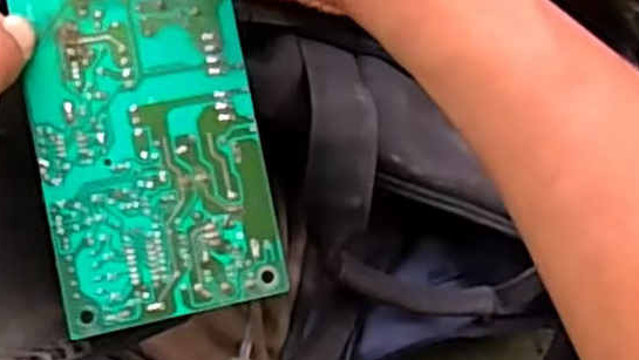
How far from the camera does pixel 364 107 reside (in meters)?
0.44

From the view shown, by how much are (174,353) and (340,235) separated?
11.2cm

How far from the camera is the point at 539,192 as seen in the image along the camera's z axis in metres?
0.29

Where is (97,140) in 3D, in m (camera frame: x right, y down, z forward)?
(-0.090, -0.016, 0.369)

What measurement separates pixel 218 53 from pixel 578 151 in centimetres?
16.5

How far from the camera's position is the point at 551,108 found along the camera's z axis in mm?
278

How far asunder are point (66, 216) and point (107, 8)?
0.09 metres

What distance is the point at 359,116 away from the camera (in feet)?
1.43

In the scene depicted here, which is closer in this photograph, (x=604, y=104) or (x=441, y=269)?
(x=604, y=104)

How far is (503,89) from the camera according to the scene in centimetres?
28.3

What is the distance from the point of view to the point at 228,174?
1.251ft

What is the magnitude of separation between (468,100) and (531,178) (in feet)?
0.10

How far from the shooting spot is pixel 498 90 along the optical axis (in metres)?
0.28

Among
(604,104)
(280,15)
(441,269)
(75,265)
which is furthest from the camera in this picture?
(441,269)

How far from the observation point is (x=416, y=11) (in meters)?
0.29

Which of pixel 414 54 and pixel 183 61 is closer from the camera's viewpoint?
pixel 414 54

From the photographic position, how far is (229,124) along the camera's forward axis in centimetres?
38.2

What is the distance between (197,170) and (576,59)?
0.538ft

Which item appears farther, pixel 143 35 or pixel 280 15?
pixel 280 15

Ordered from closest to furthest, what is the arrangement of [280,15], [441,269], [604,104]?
[604,104] < [280,15] < [441,269]

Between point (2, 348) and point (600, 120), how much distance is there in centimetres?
26.1

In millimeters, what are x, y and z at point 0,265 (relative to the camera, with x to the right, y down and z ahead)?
(-141, 38, 405)

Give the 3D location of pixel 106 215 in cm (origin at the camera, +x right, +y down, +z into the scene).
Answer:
(-8.6, 1.4, 36.8)
